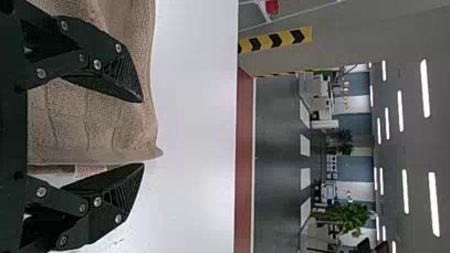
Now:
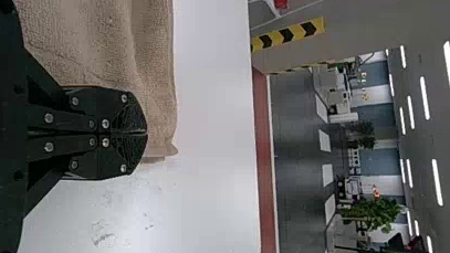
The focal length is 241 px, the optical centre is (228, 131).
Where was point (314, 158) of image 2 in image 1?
[294, 162]
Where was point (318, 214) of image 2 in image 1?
[294, 217]
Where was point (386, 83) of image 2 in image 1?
[367, 93]
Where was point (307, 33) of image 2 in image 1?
[295, 40]
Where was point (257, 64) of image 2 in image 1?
[245, 67]
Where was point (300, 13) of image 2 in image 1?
[290, 20]
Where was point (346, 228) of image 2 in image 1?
[319, 231]
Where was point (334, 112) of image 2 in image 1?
[316, 118]
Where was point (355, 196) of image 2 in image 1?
[330, 200]
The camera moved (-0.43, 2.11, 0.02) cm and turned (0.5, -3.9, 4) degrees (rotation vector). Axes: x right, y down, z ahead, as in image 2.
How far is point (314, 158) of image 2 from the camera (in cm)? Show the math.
Match in image 1: (294, 162)
Lens distortion: small
Corrected for the turn = (294, 162) rotated by (-0.5, 3.9, -4) degrees = (314, 159)
Disparity in y = 159 - 158 = 1 px, too small to triangulate
Estimated depth ≈ 541.9 cm
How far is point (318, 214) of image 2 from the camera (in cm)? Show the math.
Match in image 1: (294, 217)
Lens distortion: small
Corrected for the turn = (294, 217) rotated by (-0.5, 3.9, -4) degrees = (318, 216)
Disparity in y = 216 - 214 = 2 px, too small to triangulate
Estimated depth ≈ 527.8 cm
